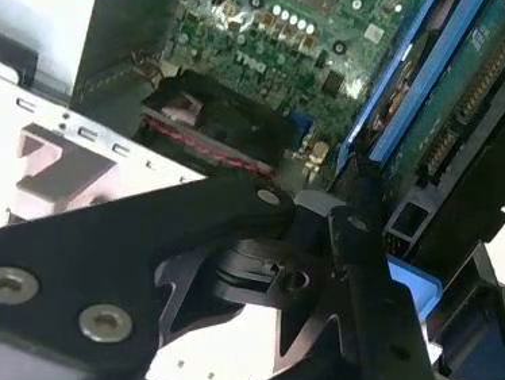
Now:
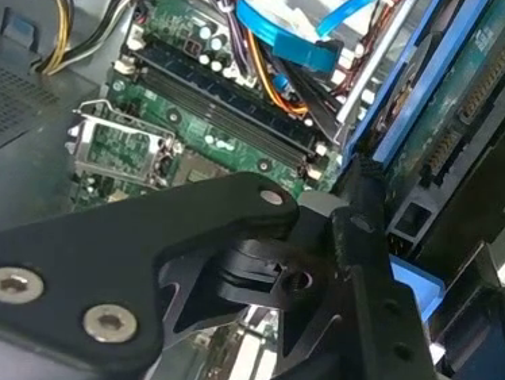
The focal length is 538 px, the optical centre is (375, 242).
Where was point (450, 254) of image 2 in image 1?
moved
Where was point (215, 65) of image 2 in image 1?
out of view
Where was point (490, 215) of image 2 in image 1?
moved
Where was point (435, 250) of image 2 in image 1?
moved
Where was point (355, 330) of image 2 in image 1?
on the gripper
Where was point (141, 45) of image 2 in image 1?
out of view
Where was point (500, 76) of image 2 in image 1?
moved
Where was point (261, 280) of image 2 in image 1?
on the gripper
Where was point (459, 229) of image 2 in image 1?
moved
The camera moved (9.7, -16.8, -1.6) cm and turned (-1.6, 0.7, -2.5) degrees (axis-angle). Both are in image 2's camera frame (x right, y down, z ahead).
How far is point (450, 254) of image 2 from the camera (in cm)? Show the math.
Match in image 1: it moved, so can't triangulate
Depth ≈ 13.4 cm
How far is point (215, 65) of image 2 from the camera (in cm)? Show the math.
Match in image 1: out of view, so can't triangulate
Depth ≈ 36.5 cm
